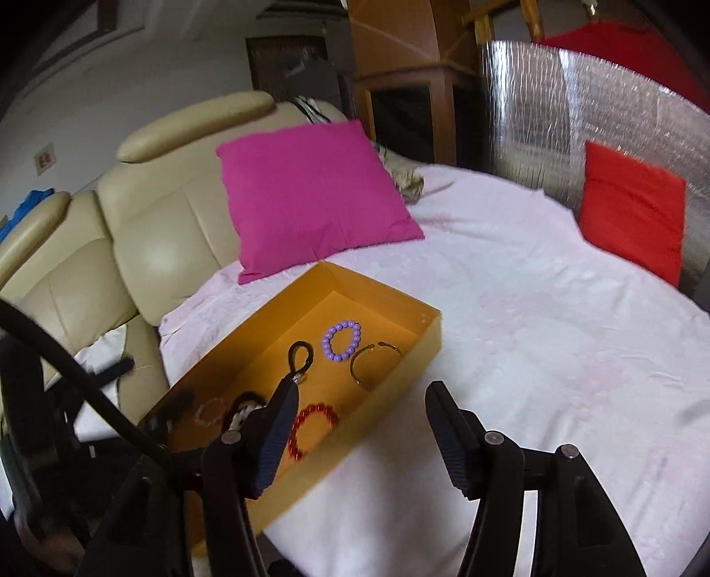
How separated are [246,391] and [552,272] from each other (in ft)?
1.769

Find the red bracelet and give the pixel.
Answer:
(311, 426)

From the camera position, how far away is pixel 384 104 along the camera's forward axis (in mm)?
817

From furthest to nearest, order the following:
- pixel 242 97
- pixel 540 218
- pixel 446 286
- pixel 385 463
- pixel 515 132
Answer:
pixel 515 132
pixel 242 97
pixel 540 218
pixel 446 286
pixel 385 463

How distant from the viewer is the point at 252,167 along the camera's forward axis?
0.485 meters

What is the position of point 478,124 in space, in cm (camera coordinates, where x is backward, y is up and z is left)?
(-79.3, 73.0, -46.1)

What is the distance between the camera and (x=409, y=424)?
254mm

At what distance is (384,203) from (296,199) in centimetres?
17.9

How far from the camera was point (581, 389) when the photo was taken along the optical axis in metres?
0.233

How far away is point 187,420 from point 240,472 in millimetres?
331

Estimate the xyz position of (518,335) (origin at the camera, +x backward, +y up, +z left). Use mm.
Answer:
(-314, -30, -210)

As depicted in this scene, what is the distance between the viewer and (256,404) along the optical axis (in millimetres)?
289

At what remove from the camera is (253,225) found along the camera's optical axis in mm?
481

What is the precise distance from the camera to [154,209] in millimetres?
494

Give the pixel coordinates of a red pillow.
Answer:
(630, 218)

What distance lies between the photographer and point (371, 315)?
1.204 feet

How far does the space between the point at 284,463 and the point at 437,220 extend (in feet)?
1.925

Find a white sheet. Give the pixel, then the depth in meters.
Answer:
(555,311), 0.332 meters

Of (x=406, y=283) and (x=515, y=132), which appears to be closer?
(x=406, y=283)

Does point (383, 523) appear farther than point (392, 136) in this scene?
No
